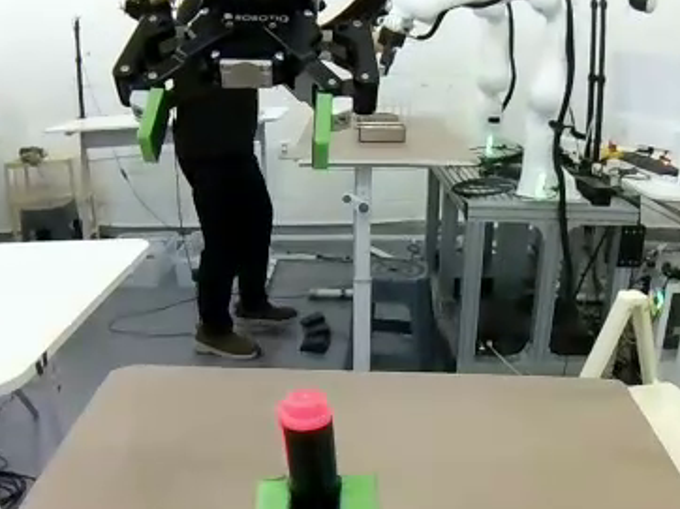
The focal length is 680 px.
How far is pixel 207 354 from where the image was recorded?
289.2 centimetres

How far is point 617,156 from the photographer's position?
268.6 cm

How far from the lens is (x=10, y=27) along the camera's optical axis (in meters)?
3.94

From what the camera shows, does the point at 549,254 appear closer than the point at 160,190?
Yes

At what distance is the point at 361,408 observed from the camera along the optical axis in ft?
2.26

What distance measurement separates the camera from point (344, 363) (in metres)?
2.84

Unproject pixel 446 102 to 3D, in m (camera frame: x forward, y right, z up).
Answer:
(3.958, 0.628, 0.910)

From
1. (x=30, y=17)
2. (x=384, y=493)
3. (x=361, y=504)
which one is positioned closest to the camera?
(x=361, y=504)

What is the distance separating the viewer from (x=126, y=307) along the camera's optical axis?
3.43 metres

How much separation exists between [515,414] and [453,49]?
3509mm

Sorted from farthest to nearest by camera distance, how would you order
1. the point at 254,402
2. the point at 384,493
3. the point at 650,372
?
the point at 650,372 > the point at 254,402 > the point at 384,493

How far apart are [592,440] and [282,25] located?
49.0 cm

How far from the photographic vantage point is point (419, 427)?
655mm

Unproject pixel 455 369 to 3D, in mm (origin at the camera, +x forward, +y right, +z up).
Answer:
(2482, 432, -420)

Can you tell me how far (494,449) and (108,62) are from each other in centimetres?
400.9

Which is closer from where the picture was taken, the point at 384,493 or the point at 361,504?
the point at 361,504

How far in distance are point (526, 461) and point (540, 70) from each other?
72.27 inches

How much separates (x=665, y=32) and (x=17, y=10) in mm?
4075

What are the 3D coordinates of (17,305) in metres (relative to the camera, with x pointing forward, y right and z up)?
(0.962, -0.493, -0.068)

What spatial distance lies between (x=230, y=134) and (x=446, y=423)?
1.97 meters

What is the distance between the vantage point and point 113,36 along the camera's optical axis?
3.97m

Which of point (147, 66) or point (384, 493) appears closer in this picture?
point (147, 66)

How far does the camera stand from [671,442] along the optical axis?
0.99 meters
